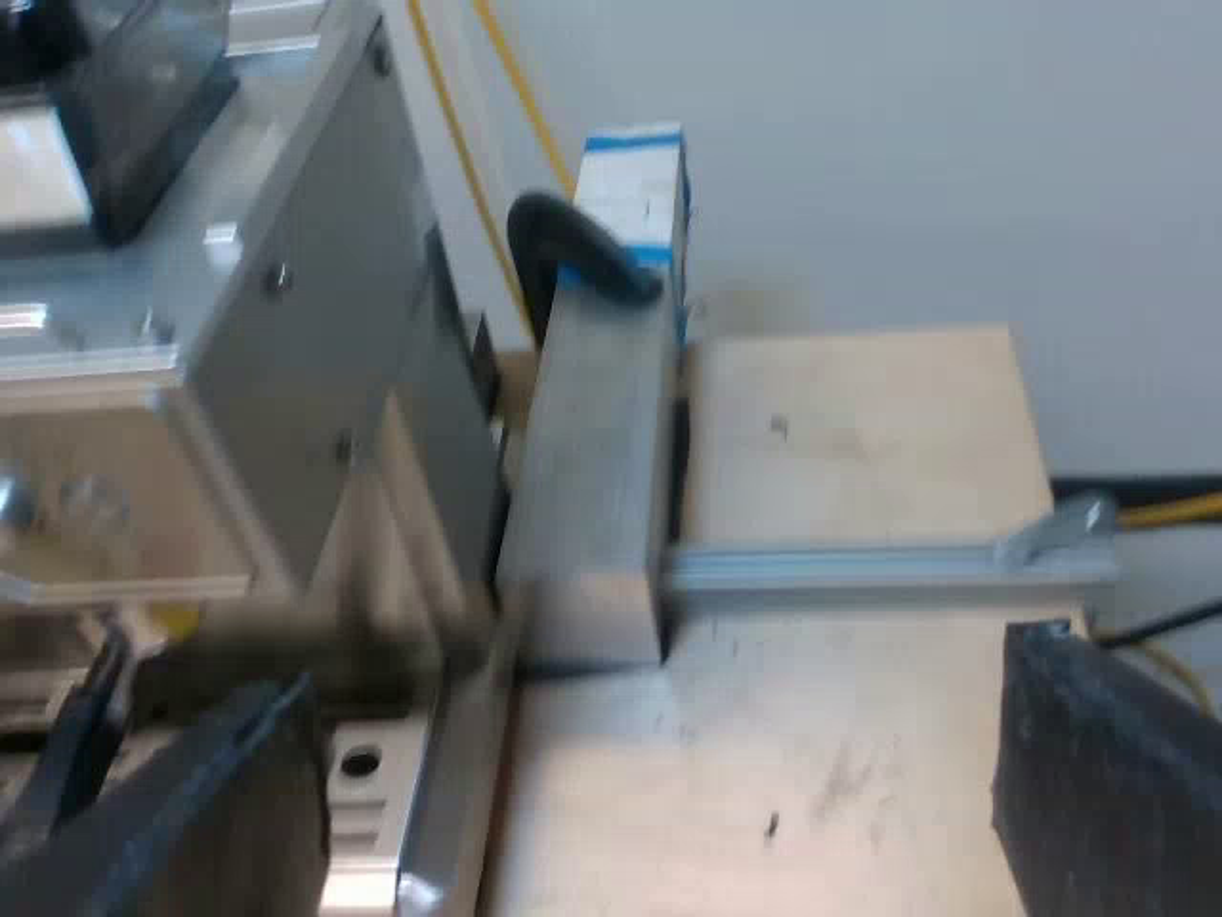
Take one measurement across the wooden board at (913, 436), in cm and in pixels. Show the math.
True span ≈ 21.5 cm
Edge pixels: (691, 438), (1036, 435)
Span in the image = √((1036 − 691)² + (438 − 435)²) = 345 px
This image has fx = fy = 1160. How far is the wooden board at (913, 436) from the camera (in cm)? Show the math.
Depth = focal length × true span / span in the image = 1160 × 21.5 / 345 = 72.3 cm
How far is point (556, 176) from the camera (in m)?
1.26
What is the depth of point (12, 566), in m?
0.38
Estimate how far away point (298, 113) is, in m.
0.41
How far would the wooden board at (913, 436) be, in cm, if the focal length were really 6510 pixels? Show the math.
Depth = focal length × true span / span in the image = 6510 × 21.5 / 345 = 405.7 cm
